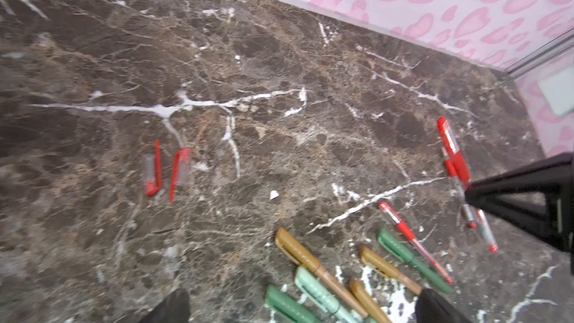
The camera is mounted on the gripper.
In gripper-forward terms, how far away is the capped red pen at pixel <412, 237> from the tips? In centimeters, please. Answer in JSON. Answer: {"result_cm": 19}
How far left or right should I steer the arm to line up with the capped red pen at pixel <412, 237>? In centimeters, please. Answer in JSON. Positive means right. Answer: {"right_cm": 15}
